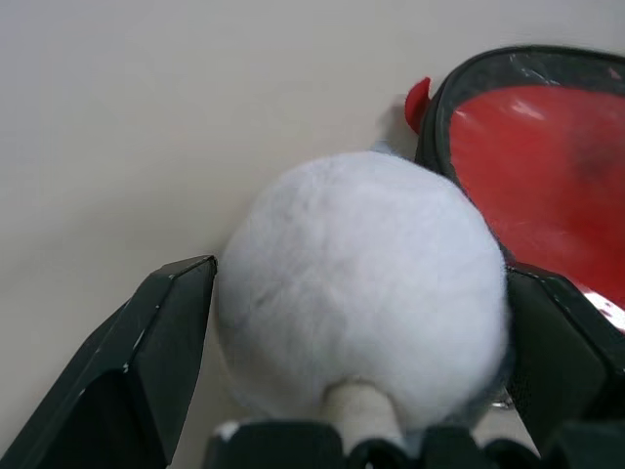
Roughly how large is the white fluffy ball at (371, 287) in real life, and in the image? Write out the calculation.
Real size ≈ 6.4 cm
Endpoints: (216, 275), (505, 299)
Size in pixels = √((505 - 216)² + (299 - 275)²) = 290 px
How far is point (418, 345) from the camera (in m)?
0.068
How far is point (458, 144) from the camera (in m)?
0.169
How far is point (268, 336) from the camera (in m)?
0.075
